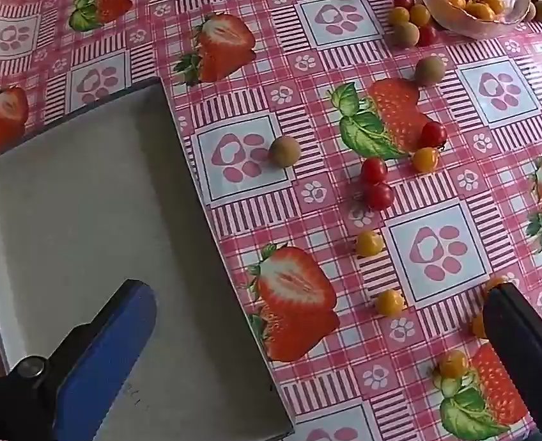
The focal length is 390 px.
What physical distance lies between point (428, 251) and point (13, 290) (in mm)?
361

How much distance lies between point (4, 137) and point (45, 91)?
68mm

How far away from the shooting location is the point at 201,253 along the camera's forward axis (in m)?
0.303

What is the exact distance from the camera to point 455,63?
333 millimetres

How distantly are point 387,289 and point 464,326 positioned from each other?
0.072 m

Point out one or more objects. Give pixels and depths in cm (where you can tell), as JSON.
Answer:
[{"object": "glass bowl", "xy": [473, 25]}, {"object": "pink strawberry-print cloth", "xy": [493, 92], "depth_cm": 32.2}, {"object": "white rectangular tray", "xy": [109, 246], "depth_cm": 30.9}]

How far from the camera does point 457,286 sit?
0.927 feet

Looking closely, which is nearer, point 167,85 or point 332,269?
point 332,269

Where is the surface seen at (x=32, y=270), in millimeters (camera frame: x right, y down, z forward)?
(-215, 51, 308)

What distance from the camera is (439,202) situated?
0.301 meters

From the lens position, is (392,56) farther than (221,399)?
Yes

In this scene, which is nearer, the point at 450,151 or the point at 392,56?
the point at 450,151

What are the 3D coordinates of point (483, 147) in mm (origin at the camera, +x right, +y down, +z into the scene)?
(188, -61, 309)

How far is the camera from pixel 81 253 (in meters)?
0.309

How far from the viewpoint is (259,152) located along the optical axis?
1.065 ft

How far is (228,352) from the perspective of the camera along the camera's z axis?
11.09 inches

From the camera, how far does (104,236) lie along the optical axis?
1.021ft

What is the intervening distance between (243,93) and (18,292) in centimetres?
27.8
